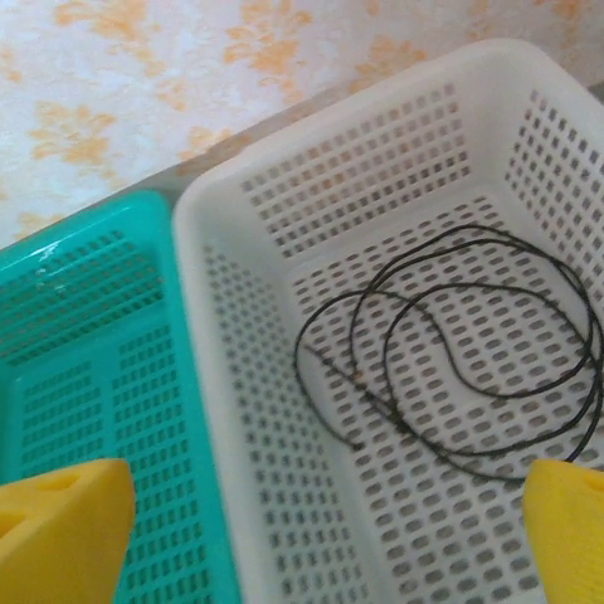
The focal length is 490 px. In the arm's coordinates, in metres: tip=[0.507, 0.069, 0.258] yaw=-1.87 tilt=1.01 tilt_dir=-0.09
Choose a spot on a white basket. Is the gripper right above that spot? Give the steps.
White basket: at (486, 135)
Where the gripper would land: (454, 546)
Offset right in the picture ≈ 0.061 m
Offset up in the picture ≈ 0.269 m
Picture right, in the arm's axes = (cos(yaw), sin(yaw)) = (cos(-1.87), sin(-1.87)) = (-0.295, -0.956)
Picture up, in the arm's axes = (-sin(yaw), cos(yaw)) = (0.956, -0.295)
Move = offset right × picture right + offset up × picture up = 0.061 × (-0.295, -0.956) + 0.269 × (0.956, -0.295) = (0.239, -0.138) m
Target = tip + move = (0.507, 0.069) + (0.239, -0.138) = (0.746, -0.069) m
Distance to move = √(0.239² + (-0.138)²) = 0.276 m
Lined up (within 0.02 m)? 0.276 ≥ 0.02, so no
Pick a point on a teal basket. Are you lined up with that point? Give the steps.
Teal basket: at (58, 359)
Where the gripper would land: (454, 546)
Offset right in the picture ≈ -0.330 m
Offset up in the picture ≈ 0.156 m
Picture right, in the arm's axes = (cos(yaw), sin(yaw)) = (cos(-1.87), sin(-1.87)) = (-0.295, -0.956)
Picture up, in the arm's axes = (-sin(yaw), cos(yaw)) = (0.956, -0.295)
Move = offset right × picture right + offset up × picture up = -0.330 × (-0.295, -0.956) + 0.156 × (0.956, -0.295) = (0.246, 0.269) m
Target = tip + move = (0.507, 0.069) + (0.246, 0.269) = (0.753, 0.338) m
Distance to move = √(0.246² + 0.269²) = 0.365 m
Lined up (within 0.02 m)? 0.365 ≥ 0.02, so no
